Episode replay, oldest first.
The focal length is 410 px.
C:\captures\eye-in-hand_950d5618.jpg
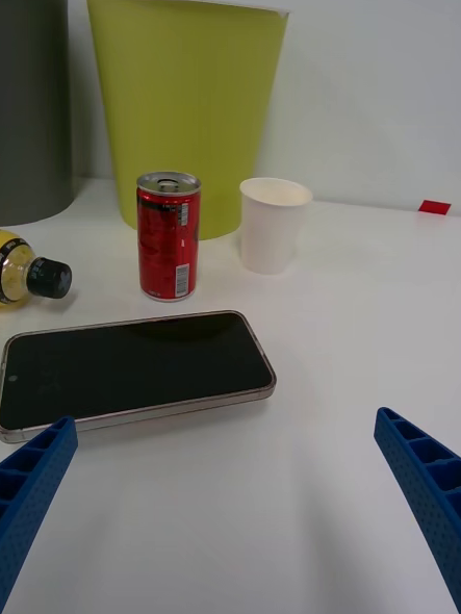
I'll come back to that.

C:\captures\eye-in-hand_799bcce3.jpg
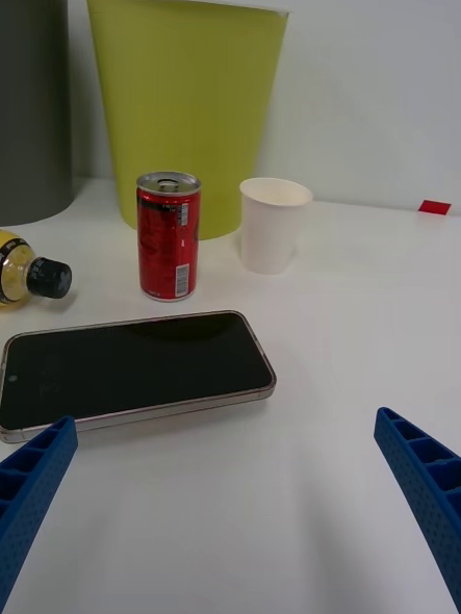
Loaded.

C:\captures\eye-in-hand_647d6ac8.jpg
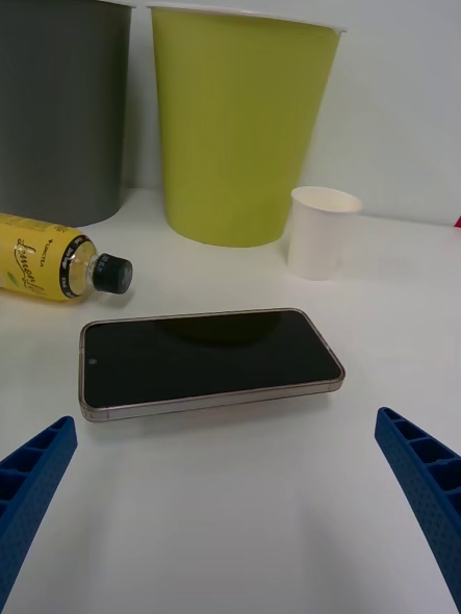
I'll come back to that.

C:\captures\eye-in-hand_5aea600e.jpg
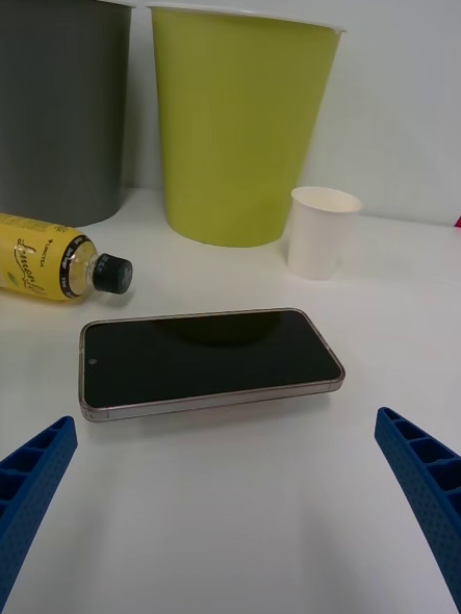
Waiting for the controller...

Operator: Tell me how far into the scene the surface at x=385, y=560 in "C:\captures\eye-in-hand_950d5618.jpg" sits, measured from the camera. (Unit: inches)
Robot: 8.4
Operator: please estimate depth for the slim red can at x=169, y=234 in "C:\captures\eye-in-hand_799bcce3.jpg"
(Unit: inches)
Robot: 12.9
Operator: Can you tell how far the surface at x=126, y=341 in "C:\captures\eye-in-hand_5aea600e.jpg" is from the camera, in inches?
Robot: 10.3
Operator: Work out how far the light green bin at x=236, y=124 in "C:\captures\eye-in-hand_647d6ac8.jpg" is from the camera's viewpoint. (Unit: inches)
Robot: 15.7
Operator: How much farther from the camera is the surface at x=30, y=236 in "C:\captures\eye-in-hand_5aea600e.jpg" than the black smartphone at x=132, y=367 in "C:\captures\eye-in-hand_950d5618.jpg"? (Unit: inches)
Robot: 2.7
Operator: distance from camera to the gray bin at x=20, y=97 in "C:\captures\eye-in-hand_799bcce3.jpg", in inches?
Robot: 15.3
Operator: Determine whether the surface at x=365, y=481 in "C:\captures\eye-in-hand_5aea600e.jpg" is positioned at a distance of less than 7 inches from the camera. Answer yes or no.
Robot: no
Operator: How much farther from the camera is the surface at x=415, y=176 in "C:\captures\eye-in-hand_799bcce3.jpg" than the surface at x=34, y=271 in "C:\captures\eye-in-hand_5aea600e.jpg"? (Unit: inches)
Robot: 10.9
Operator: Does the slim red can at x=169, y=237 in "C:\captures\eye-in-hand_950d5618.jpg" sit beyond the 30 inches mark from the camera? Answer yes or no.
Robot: no
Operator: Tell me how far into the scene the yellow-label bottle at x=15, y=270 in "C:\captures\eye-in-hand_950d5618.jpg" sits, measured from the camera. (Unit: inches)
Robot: 12.4
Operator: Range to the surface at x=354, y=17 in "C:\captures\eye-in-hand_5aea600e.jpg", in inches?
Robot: 19.4
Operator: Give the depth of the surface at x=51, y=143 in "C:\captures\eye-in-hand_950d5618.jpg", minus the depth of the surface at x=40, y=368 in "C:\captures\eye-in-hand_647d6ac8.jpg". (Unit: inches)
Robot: 6.1
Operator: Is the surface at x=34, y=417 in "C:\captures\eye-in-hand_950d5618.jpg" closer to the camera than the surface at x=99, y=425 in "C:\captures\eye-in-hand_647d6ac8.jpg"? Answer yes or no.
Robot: yes
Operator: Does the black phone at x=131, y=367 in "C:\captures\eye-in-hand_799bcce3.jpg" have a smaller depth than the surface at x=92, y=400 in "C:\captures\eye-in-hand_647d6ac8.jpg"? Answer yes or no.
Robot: no
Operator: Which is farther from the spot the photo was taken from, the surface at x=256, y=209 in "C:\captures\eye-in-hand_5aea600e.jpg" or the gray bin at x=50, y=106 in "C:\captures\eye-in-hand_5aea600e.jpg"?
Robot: surface at x=256, y=209 in "C:\captures\eye-in-hand_5aea600e.jpg"
